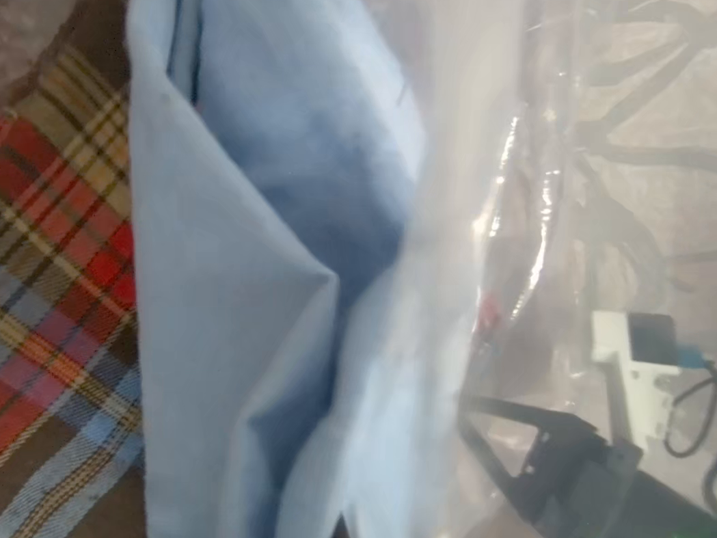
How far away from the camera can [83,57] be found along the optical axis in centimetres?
13.7

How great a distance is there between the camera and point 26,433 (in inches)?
5.14

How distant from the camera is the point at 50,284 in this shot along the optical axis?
133 mm

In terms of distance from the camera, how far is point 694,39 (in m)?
0.599

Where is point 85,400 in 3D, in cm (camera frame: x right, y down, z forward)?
(-9.1, 4.1, 14.4)

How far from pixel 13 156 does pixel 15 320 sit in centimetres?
4.6

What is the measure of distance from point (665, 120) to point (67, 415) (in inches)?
27.72

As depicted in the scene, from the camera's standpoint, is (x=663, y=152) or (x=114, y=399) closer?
(x=114, y=399)

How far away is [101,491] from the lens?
150 millimetres

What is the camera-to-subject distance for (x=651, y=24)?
621mm

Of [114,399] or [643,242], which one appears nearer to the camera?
[114,399]

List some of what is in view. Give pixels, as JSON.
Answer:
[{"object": "blue shirt", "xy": [253, 287]}]

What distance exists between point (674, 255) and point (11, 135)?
2.252 feet

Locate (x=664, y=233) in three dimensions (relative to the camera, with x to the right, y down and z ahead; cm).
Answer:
(37.2, -4.2, 61.7)

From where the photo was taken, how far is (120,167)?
0.486ft

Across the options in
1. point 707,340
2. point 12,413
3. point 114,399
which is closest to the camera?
point 12,413

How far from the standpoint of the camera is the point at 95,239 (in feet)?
0.469
